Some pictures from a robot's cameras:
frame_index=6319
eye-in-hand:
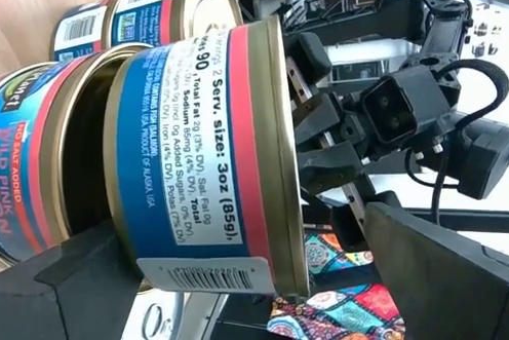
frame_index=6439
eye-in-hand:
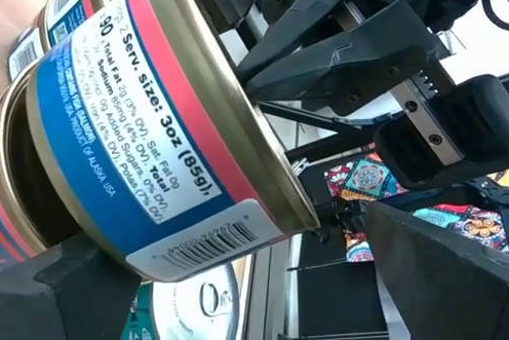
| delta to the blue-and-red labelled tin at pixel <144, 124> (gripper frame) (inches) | left: 1.1, up: 1.5 and back: 1.1 |
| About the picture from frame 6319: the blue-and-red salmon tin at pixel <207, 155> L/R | left |
